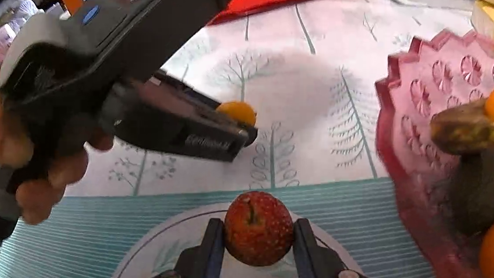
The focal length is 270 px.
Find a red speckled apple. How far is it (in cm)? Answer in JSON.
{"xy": [258, 227], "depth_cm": 10.5}
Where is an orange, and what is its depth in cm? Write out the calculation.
Location: (238, 110)
Endpoints: (223, 102), (256, 120)
Size in pixels = √((256 - 223)² + (120 - 102)²) = 38 px
True size ≈ 3.0 cm
Distance from the camera = focal length × true size / size in pixels = 270 × 3.0 / 38 = 21.3 cm
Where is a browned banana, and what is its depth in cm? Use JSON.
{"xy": [477, 123], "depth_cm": 10.1}
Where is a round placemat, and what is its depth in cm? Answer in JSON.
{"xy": [151, 257], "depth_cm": 18.7}
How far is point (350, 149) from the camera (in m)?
0.21
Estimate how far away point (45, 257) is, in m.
0.20
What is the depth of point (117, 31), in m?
0.08
